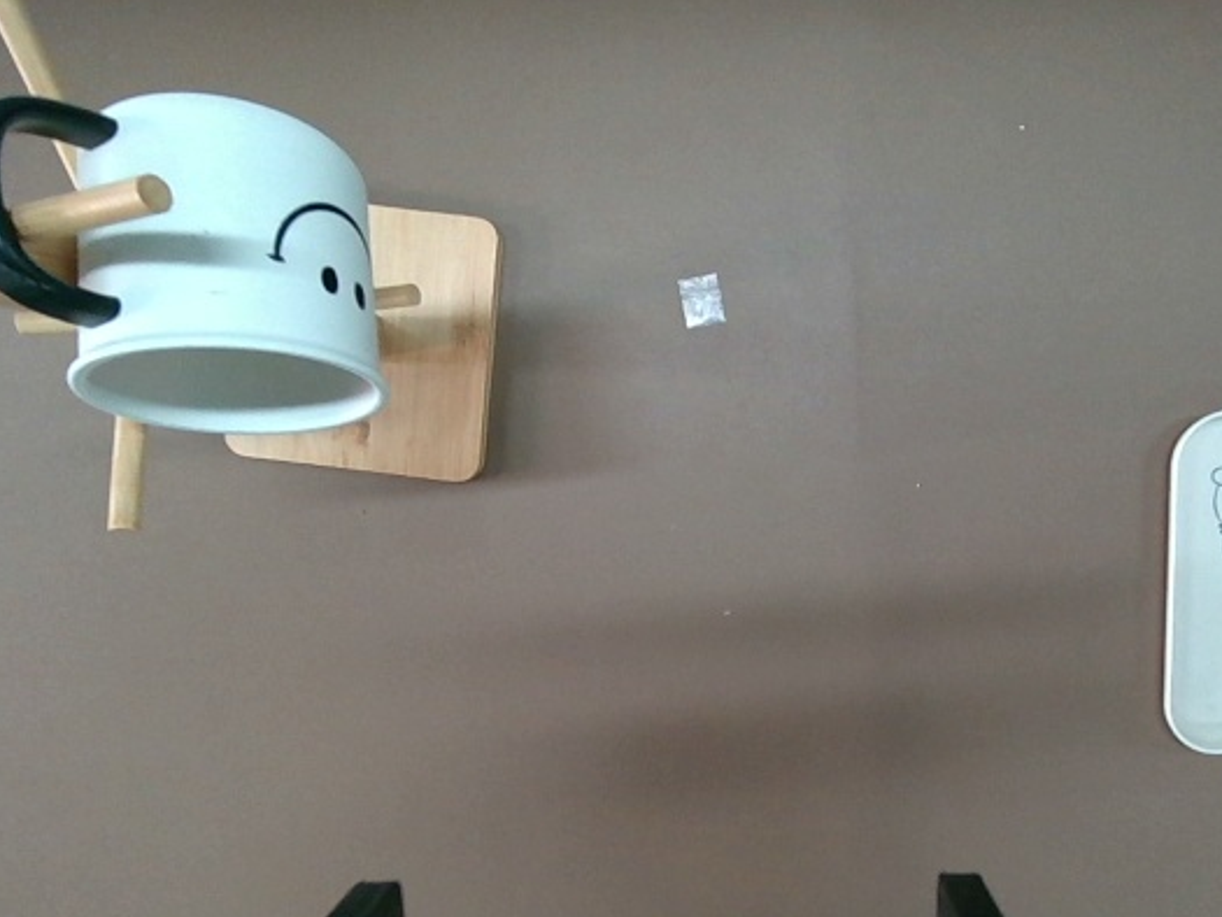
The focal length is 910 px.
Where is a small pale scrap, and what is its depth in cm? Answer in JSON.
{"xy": [704, 303], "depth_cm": 55.0}
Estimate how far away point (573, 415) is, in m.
0.56
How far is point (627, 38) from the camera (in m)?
0.53
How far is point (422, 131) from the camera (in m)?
0.54
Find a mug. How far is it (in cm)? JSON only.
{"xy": [222, 313], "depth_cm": 27.0}
